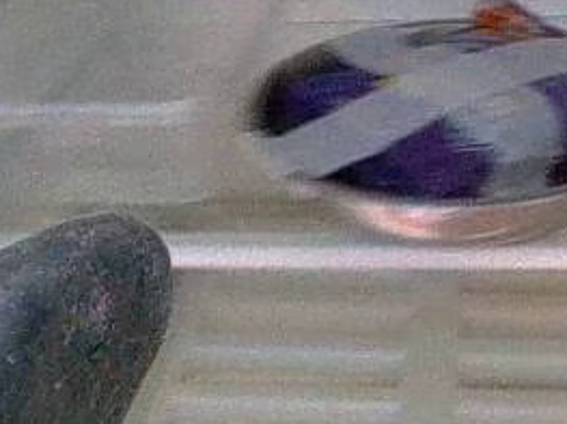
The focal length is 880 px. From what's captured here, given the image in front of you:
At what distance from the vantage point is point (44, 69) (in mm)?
415

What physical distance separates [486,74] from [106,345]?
251 millimetres

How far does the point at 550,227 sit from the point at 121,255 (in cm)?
21.2

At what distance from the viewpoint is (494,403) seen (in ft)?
1.367

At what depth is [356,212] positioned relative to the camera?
0.283 meters

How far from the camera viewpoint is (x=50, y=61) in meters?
0.419

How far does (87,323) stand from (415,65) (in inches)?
10.18

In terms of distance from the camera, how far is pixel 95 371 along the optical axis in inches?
3.30

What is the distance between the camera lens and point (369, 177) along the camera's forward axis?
28.7 cm

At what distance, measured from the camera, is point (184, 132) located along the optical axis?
315mm

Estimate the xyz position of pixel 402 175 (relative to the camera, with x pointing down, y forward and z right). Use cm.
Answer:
(-1.2, 28.5, 3.9)

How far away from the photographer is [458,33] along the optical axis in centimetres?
34.3

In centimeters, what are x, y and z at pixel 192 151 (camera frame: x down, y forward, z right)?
(-2.2, 31.8, -3.2)

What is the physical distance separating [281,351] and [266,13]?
0.183 m

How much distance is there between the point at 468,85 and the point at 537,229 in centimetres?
6.1

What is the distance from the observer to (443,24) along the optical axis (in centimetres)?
35.7

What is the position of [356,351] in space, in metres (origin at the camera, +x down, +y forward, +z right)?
(0.075, 0.462, 0.039)
